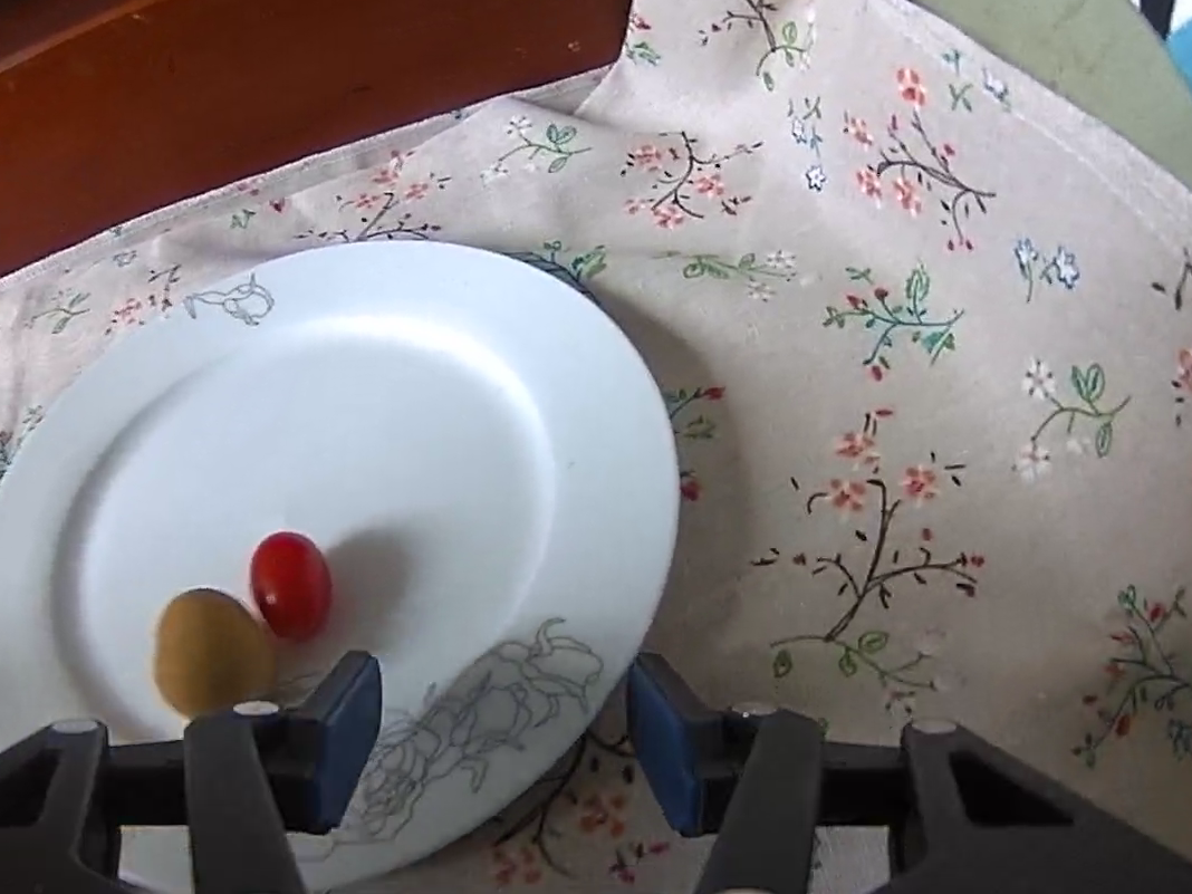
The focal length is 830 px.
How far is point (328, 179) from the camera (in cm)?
32.4
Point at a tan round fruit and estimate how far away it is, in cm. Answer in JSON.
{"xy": [215, 655], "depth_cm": 17.2}
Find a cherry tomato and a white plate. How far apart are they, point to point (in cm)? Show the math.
Cherry tomato: pixel (289, 575), depth ≈ 18.6 cm
White plate: pixel (439, 414), depth ≈ 23.1 cm
Offset in the image plane ≈ 5.1 cm
Depth offset = 23.1 − 18.6 = 4.5 cm
Straight-line distance = √(offset in the image plane² + depth offset²) = √(5.1² + 4.5²) = 6.8 cm
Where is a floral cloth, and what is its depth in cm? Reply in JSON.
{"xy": [1027, 464], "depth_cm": 18.2}
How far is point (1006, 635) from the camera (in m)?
0.161
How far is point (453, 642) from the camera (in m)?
0.186
